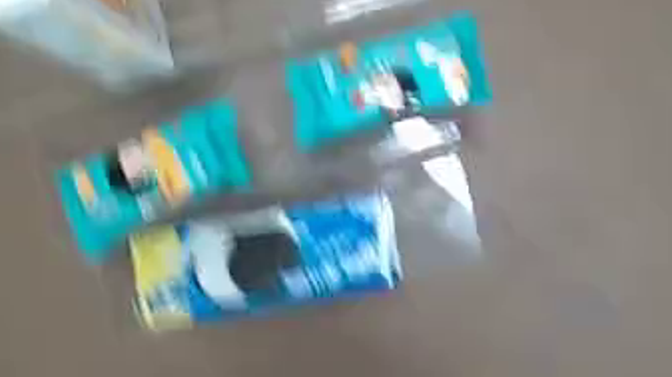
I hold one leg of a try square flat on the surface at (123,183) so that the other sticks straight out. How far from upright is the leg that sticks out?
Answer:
Approx. 3°.
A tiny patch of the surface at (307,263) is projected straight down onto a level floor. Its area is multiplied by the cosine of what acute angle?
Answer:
Approx. 2°.
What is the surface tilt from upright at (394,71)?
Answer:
Approx. 88°.
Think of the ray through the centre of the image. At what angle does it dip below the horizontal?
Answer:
Approx. 83°.
